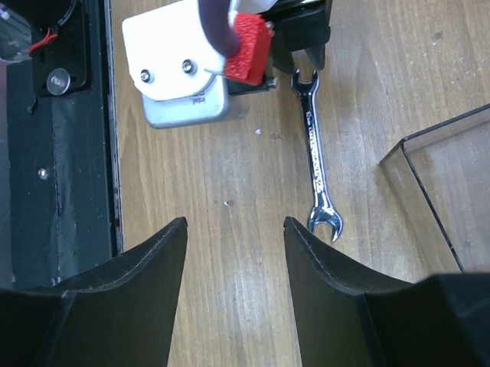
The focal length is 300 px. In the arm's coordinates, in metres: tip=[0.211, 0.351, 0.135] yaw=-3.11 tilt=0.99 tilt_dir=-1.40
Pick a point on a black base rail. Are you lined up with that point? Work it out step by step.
Black base rail: pixel (61, 153)
Spot straight below the gripper: (269, 221)
Offset right in the image ≈ -0.225 m
Offset up in the image ≈ 0.075 m
Image right, in the arm's axes = (cos(yaw), sin(yaw)) = (cos(-3.11), sin(-3.11)) = (-1.000, -0.032)
Image up, in the arm's axes = (-sin(yaw), cos(yaw)) = (0.032, -1.000)
Move = offset right × image right + offset up × image up = -0.225 × (-1.000, -0.032) + 0.075 × (0.032, -1.000) = (0.227, -0.068) m
New position = tip + move = (0.211, 0.351) + (0.227, -0.068) = (0.438, 0.283) m
Distance to move = √(0.227² + (-0.068)²) = 0.237 m
Lined up (within 0.02 m)? 0.237 ≥ 0.02, so no
